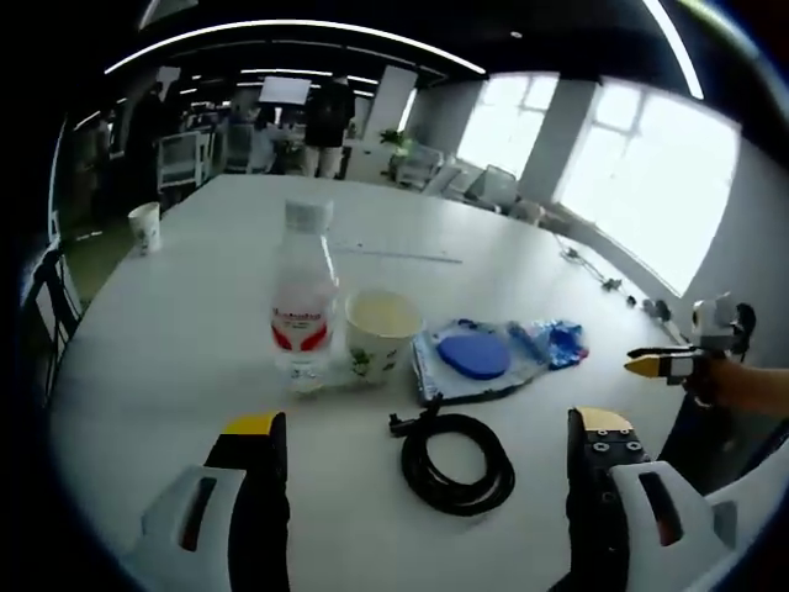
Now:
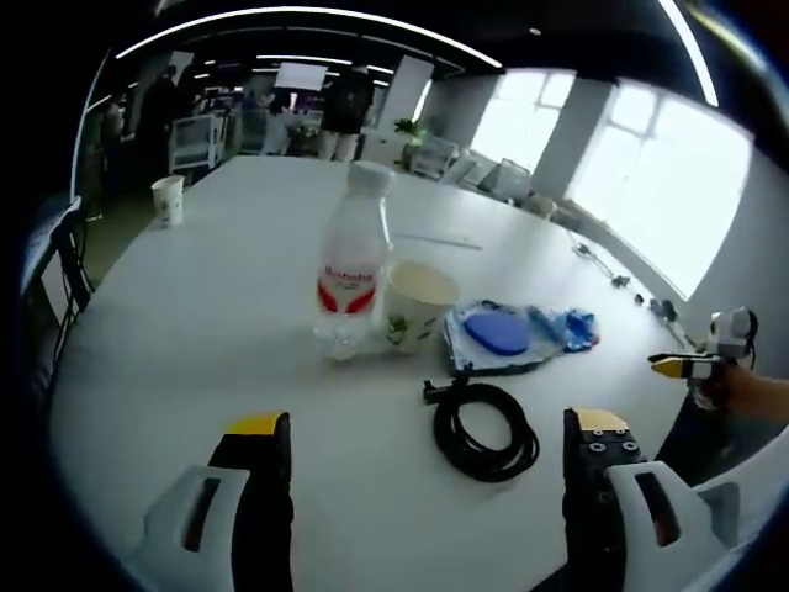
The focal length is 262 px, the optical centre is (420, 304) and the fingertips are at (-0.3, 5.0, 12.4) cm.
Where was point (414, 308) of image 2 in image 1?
[374, 341]
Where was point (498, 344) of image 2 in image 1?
[474, 368]
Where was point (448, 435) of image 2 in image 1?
[416, 469]
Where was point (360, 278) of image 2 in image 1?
[308, 317]
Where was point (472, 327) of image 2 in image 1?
[446, 351]
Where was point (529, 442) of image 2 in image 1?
[505, 472]
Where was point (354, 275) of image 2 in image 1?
[301, 314]
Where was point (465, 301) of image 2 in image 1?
[439, 323]
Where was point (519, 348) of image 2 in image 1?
[497, 370]
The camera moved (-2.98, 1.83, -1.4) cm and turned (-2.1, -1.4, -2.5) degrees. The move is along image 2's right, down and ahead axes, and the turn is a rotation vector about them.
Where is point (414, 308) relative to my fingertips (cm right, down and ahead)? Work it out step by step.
In image 1: (374, 341)
Lens distortion: small
Corrected for the turn = (374, 341) rotated by (2.1, 1.4, 2.5) degrees = (379, 329)
Shift in x = 379 - 414 = -35 px
Pixels from centre = 379 - 420 = -41 px
Depth = (focal length * move right - pixels from centre * move ahead) / shift = (262 * (-2.98) - (-41) * (-1.4)) / (-35) = (-780.76 - 57.4) / (-35) = -838.16 / (-35) = 23.9 cm
Right of the camera = (x - centre x) * depth / focal length = (414 - 420) * 23.9 / 262 = -0.5 cm
Down from the camera = (y - centre y) * depth / focal length = (308 - 304) * 23.9 / 262 = 0.4 cm
From the fingertips = (right, down, depth) - fingertips = (-0.5, 0.4, 23.9) - (-0.3, 5.0, 12.4) = (-0.2, -4.6, 11.5) cm
Between the fingers? no
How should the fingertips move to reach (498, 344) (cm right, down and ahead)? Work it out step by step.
In image 1: (474, 368)
Lens distortion: too large to triangulate
Depth ~ 32.3 cm
Right of the camera ~ 10.0 cm
Down from the camera ~ 5.2 cm
From the fingertips = (right, down, depth) - fingertips = (10.0, 5.2, 32.3) - (-0.3, 5.0, 12.4) = (10.3, 0.2, 19.9) cm
Between the fingers? no
